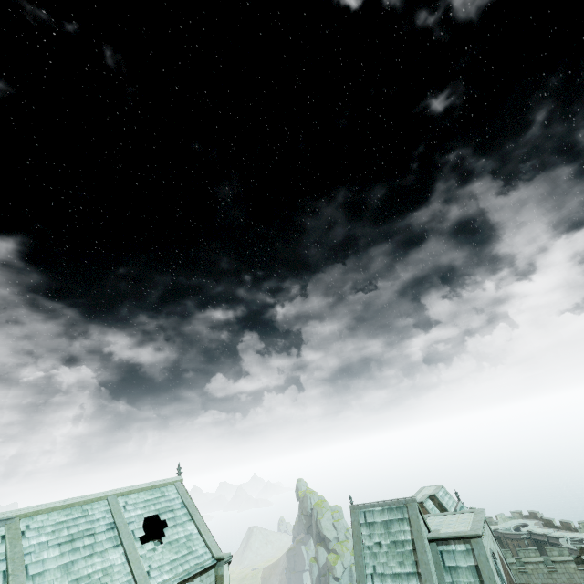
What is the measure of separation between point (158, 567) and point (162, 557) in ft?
2.26

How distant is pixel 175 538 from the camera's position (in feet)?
71.9

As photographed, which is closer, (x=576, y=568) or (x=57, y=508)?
(x=57, y=508)

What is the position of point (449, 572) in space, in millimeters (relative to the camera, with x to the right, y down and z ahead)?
(10646, 18979, 19750)

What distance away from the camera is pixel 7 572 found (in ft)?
50.6

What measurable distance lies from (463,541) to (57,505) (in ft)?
91.3

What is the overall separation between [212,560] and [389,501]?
553 inches

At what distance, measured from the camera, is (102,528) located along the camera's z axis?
19.9 m

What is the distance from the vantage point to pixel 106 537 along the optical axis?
64.0 feet

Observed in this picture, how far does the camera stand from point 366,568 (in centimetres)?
2136

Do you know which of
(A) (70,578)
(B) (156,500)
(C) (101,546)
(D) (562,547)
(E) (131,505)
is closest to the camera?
(A) (70,578)

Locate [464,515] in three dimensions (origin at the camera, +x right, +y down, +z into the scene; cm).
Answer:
(1443, 1861, 2436)

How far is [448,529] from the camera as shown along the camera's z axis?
21906 millimetres

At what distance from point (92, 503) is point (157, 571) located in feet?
21.8

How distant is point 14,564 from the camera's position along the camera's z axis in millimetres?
15789

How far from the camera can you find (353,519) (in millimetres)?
23766

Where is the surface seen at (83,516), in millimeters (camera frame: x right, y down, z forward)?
(-14248, 15370, 19953)

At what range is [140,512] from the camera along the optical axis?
73.4ft

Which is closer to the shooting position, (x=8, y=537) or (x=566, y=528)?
(x=8, y=537)

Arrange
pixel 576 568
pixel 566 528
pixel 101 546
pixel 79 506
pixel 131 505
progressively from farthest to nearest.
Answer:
1. pixel 566 528
2. pixel 576 568
3. pixel 131 505
4. pixel 79 506
5. pixel 101 546

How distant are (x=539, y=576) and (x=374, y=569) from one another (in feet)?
88.9

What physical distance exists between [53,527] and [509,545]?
7993 centimetres

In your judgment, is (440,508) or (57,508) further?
(440,508)
